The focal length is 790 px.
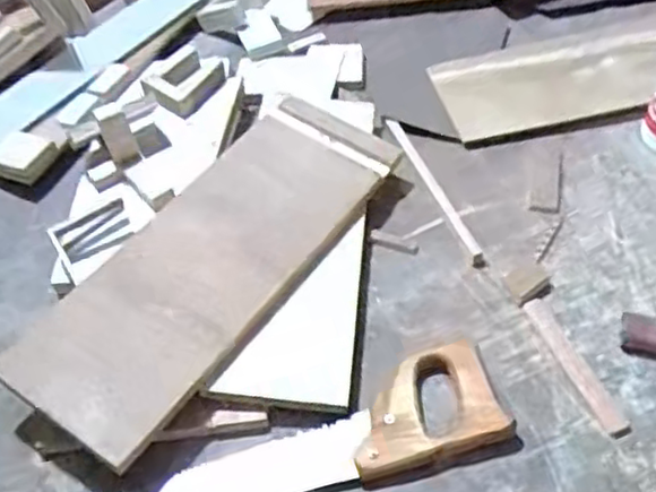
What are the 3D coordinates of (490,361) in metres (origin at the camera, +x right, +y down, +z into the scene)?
(0.151, 0.108, 0.743)

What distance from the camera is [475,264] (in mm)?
825

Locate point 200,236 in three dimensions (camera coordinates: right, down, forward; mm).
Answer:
(-125, -9, 777)

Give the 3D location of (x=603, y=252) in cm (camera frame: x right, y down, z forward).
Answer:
(28.4, 0.7, 82.4)

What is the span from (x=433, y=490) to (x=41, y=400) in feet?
1.12

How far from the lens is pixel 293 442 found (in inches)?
27.77

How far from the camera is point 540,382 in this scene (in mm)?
732

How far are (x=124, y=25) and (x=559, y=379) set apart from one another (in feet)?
2.30

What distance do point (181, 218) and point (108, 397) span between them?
0.20 m

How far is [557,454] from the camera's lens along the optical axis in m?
0.69

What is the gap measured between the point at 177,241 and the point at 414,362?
259 millimetres

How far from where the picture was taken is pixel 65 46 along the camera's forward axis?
1.01 m

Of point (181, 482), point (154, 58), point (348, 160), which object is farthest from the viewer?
point (154, 58)

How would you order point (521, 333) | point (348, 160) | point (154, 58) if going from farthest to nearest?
point (154, 58) > point (348, 160) > point (521, 333)

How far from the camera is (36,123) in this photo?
0.95 metres

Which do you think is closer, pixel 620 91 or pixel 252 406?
pixel 252 406

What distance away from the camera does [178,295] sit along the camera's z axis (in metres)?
0.73

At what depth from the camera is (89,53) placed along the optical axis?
1047mm

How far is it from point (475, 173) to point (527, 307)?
0.596ft

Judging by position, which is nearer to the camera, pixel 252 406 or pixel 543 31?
pixel 252 406

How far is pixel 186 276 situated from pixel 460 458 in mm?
299

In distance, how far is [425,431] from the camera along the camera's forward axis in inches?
27.40

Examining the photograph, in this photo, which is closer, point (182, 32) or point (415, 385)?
point (415, 385)
